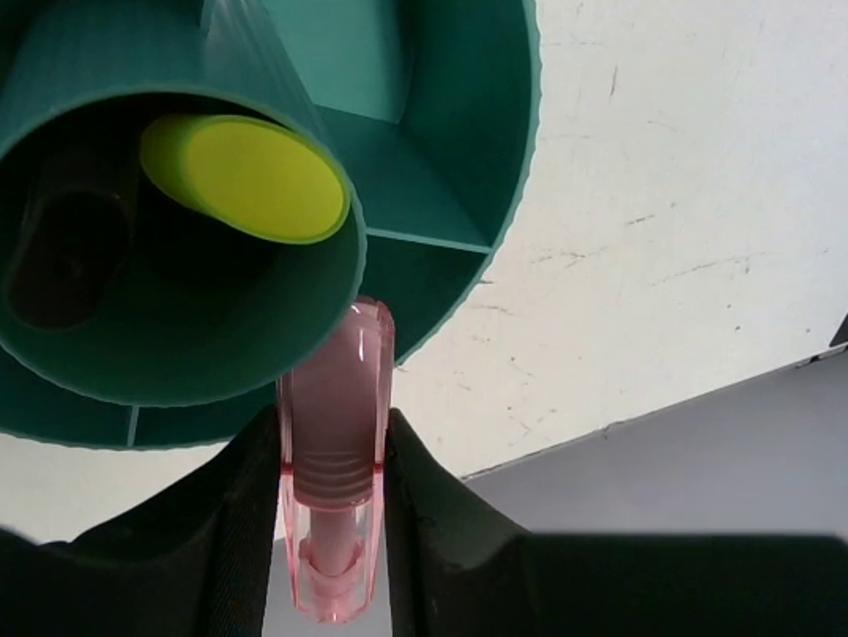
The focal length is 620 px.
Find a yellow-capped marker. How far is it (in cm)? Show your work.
Position in the image: (249, 172)
Edges: (147, 128), (346, 216)
Size in pixels = √((346 - 147)² + (216 - 128)²) = 218 px
Physical size ≈ 3.2 cm
Depth = focal length × physical size / size in pixels = 620 × 3.2 / 218 = 9.1 cm
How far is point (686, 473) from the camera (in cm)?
44.2
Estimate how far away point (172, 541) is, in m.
0.07
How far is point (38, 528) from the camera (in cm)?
32.4
